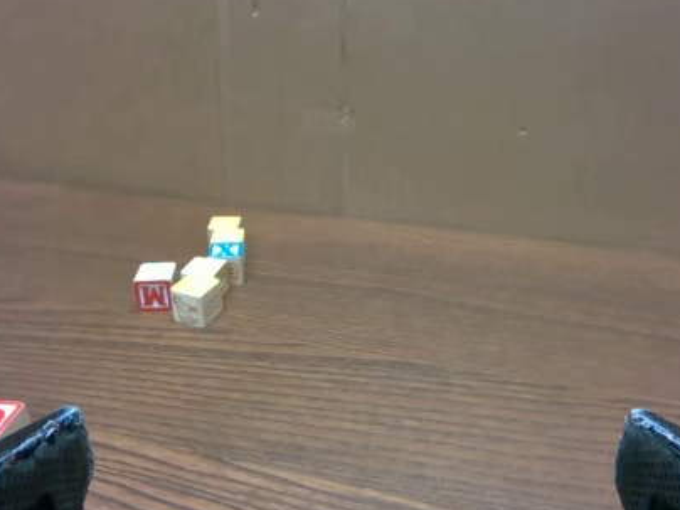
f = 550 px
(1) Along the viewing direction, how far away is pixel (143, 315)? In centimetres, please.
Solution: Close to 46.2 centimetres.
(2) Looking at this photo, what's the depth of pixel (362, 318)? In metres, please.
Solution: Roughly 0.459 metres from the viewpoint.
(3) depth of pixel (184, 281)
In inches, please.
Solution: I'd estimate 17.7 inches.
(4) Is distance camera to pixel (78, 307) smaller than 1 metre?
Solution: Yes
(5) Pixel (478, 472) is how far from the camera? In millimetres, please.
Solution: It's about 319 millimetres away.
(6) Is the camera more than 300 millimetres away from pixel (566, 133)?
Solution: Yes
